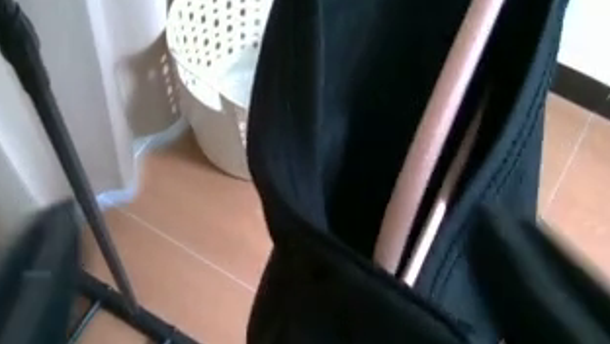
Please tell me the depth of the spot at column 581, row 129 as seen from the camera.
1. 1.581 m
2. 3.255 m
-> 1.
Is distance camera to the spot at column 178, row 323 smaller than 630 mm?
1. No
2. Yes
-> 1.
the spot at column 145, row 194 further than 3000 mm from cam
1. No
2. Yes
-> 1.
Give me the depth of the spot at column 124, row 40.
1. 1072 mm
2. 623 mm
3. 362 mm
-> 1.
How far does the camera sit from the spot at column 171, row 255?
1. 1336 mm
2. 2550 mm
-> 1.
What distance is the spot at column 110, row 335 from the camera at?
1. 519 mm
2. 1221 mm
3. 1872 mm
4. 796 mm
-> 2.
